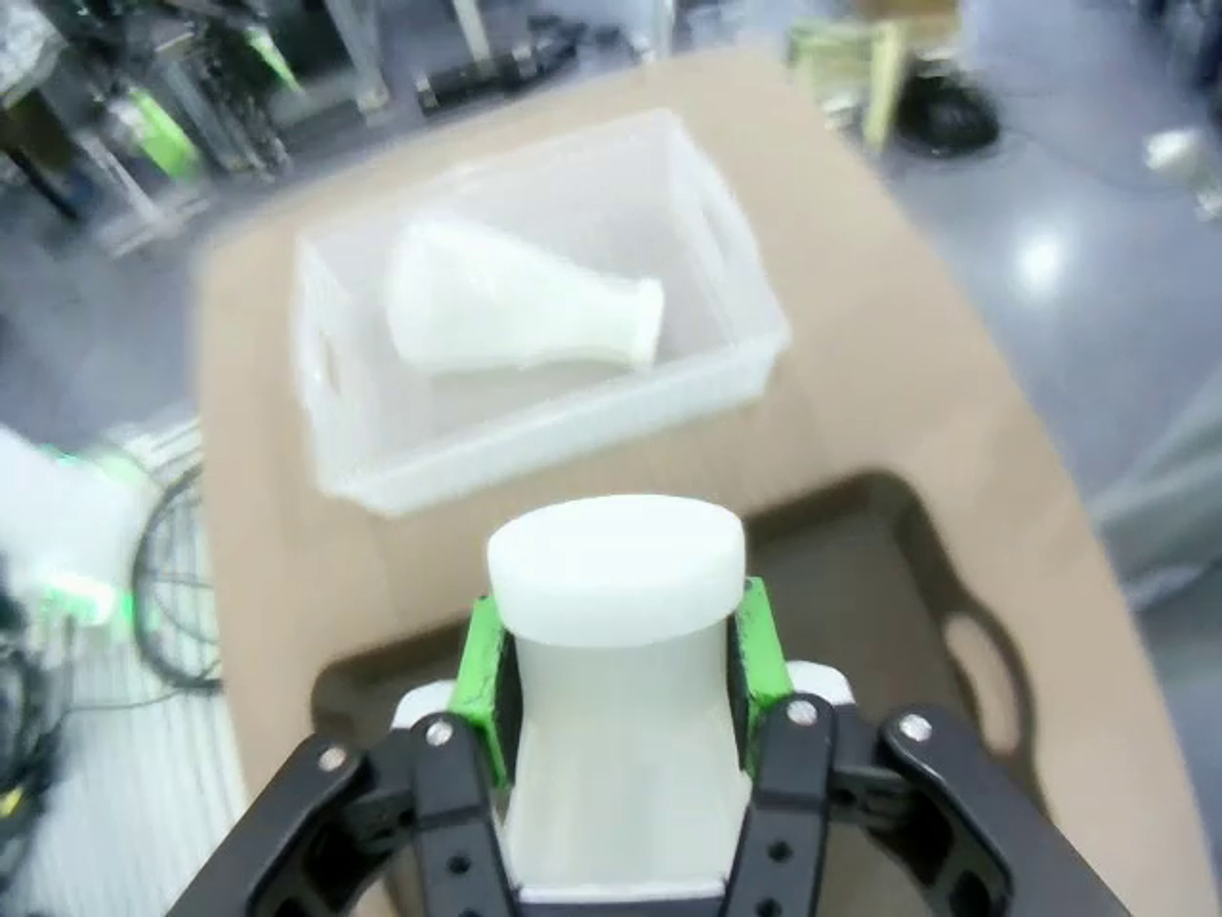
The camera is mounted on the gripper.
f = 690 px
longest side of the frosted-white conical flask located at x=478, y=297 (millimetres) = 173
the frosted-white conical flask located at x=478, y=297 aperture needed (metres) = 0.08
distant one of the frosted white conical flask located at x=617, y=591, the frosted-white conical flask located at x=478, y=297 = frosted-white conical flask
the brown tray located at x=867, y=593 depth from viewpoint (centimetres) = 39
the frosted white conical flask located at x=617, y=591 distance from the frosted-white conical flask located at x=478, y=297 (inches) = 13
